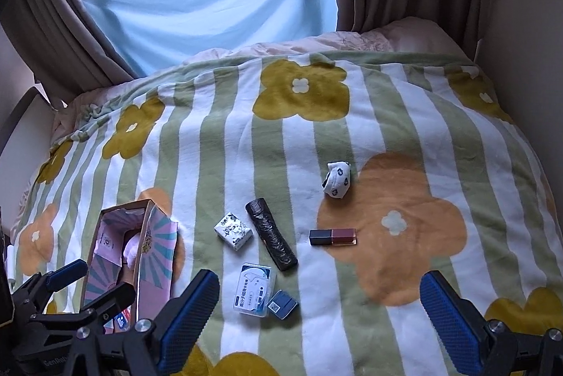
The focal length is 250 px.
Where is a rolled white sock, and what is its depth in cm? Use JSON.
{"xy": [337, 179], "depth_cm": 45.7}
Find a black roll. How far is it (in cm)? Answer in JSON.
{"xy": [271, 240], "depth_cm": 44.2}
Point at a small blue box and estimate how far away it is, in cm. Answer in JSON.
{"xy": [282, 304], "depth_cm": 36.9}
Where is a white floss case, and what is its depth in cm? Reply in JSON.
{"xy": [255, 290], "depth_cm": 38.4}
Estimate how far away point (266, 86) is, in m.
0.607
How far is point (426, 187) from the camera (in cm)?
45.5
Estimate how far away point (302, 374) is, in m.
0.301
